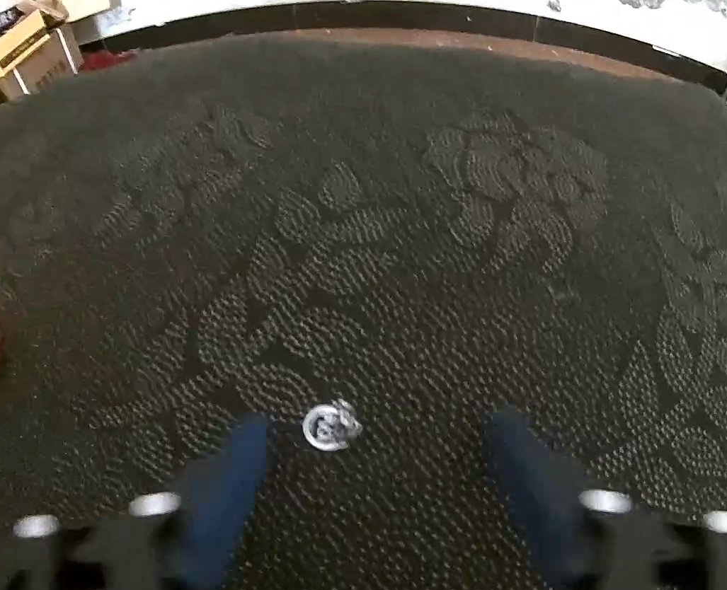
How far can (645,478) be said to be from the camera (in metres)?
0.105

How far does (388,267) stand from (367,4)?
1367 millimetres

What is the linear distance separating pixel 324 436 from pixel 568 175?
15.5 cm

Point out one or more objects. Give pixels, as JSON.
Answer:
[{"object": "small silver ring-like jewel", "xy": [332, 427]}]

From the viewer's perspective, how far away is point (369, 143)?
0.632 feet

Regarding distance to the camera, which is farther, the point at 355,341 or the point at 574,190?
the point at 574,190

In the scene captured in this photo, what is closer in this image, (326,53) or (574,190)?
(574,190)

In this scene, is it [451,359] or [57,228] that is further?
[57,228]

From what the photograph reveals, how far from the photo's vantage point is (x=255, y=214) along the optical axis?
0.559 ft

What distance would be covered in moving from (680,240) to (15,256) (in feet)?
1.061

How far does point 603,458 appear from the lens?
0.364ft

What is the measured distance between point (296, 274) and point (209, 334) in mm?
37

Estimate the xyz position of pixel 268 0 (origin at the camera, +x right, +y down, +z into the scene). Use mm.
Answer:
(-323, -975, 1169)

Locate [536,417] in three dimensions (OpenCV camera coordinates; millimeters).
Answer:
(52, 37, 120)

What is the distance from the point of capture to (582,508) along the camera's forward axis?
0.073 meters

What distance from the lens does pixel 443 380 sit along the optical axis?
0.422ft

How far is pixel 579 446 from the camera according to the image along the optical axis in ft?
0.374

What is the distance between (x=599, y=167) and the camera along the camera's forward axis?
0.183m
